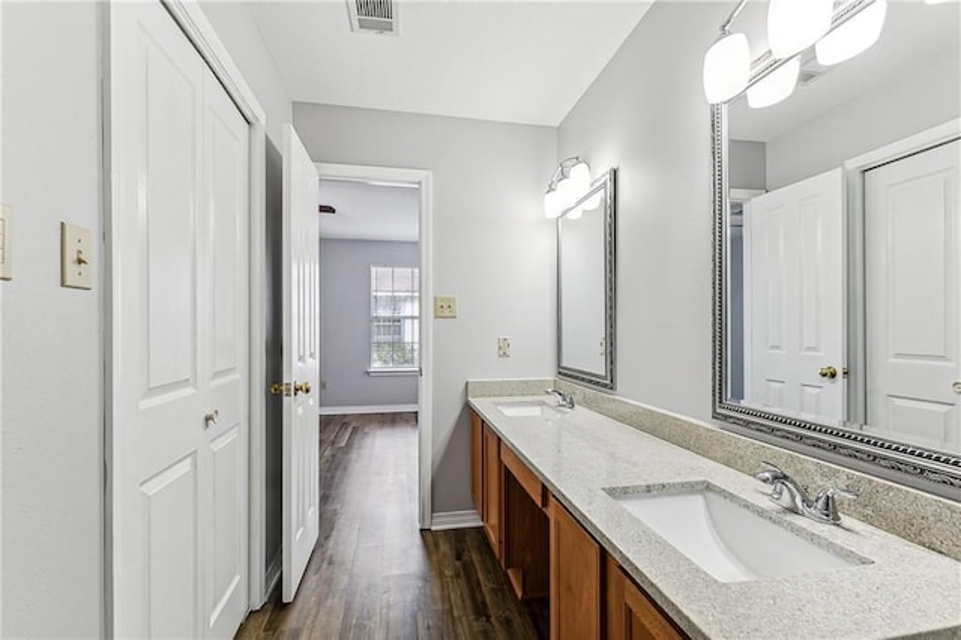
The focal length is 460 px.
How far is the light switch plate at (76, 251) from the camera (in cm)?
86.8
